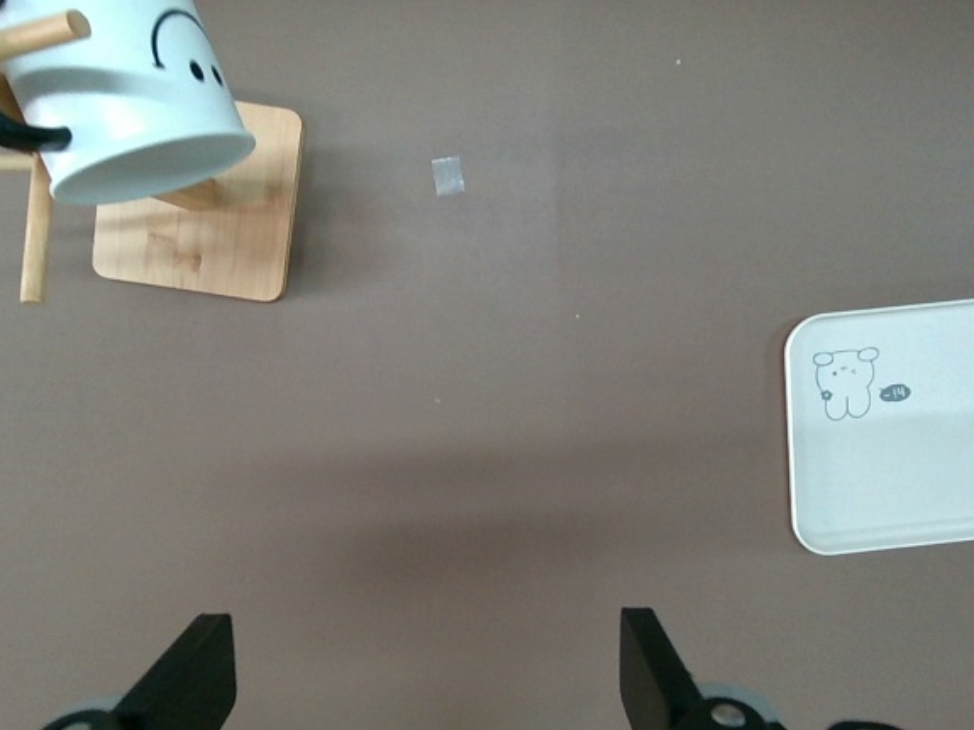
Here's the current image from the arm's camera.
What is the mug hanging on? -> A wooden rack
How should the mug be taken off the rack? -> Grip it and slide it off the peg
Tell me if the cup seen at [114, 85] is further right than the fingers. True or false? -> False.
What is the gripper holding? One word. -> Nothing
